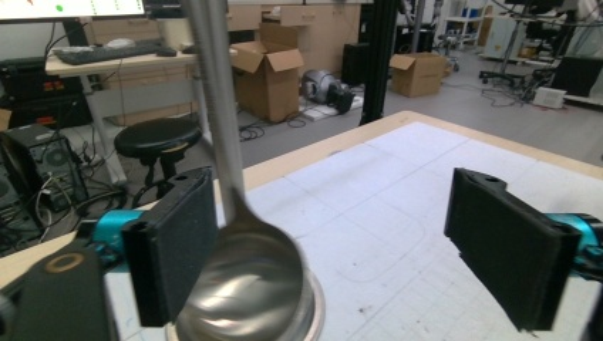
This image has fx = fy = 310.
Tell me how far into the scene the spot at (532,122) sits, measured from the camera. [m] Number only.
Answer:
2.61
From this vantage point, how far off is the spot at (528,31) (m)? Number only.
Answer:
3.95
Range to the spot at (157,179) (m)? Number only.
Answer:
1.47
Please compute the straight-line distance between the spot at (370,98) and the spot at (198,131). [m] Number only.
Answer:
0.89
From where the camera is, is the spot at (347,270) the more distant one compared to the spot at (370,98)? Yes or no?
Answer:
No.
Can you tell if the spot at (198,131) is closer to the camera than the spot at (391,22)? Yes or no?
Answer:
Yes.
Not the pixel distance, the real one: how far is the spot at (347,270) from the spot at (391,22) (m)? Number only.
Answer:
1.44
